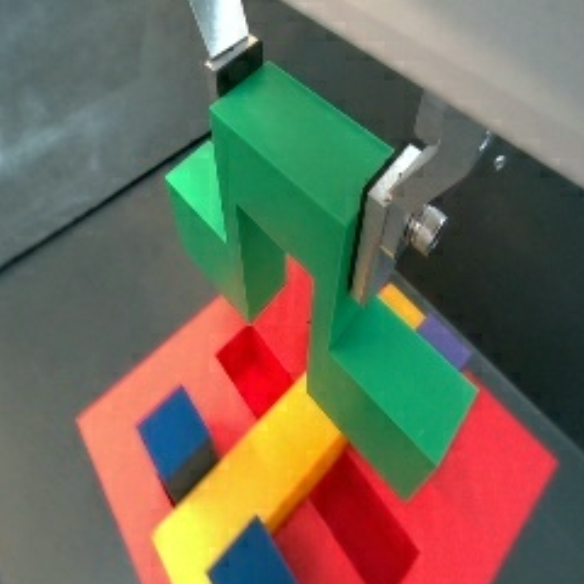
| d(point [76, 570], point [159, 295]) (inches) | 7.4 |
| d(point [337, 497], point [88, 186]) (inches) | 14.7 |
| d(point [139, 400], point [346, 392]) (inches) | 6.8 |
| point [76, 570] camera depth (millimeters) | 265 |
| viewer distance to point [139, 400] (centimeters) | 26.8 |
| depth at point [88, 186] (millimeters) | 433 |
